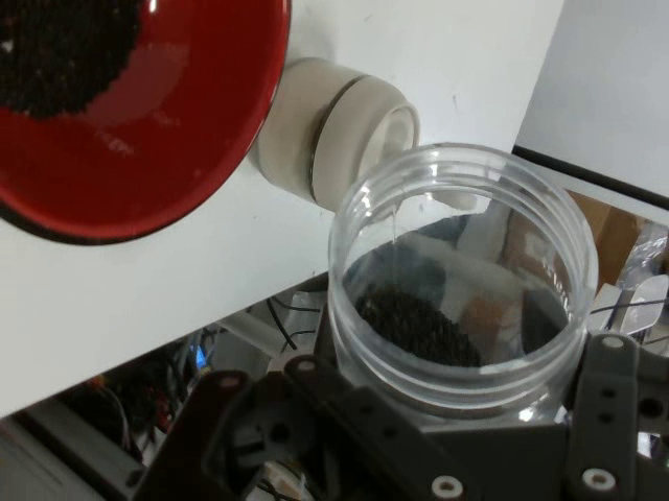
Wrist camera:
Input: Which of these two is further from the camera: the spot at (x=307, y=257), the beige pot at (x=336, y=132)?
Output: The spot at (x=307, y=257)
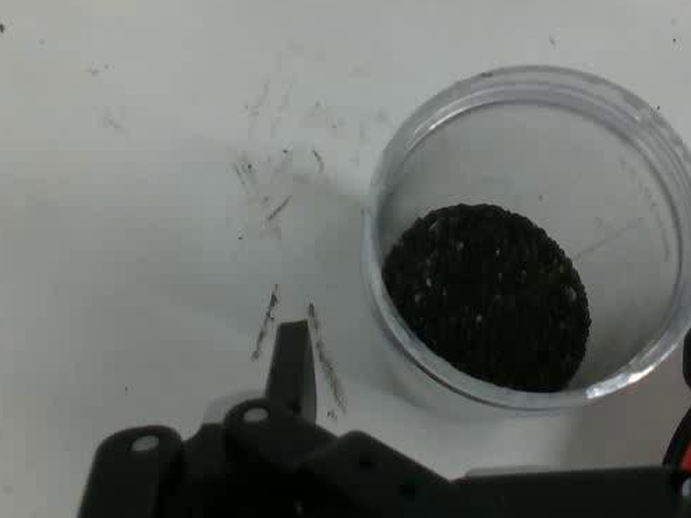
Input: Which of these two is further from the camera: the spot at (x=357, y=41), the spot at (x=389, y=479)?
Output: The spot at (x=357, y=41)
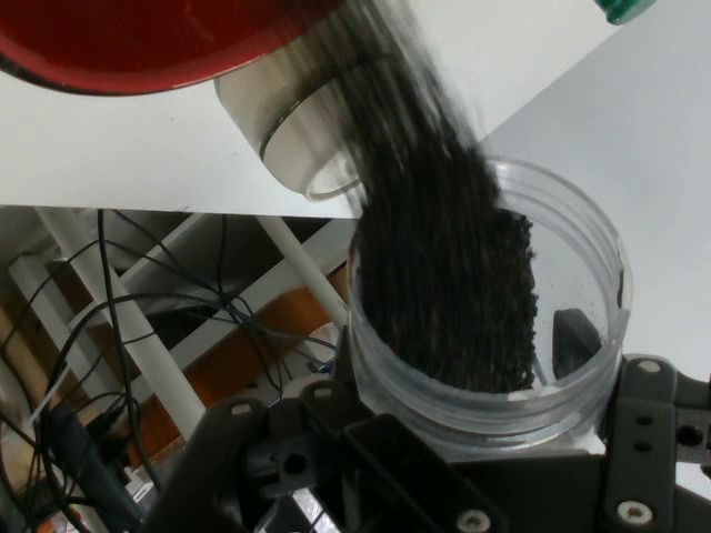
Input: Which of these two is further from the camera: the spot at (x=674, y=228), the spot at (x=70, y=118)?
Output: The spot at (x=674, y=228)
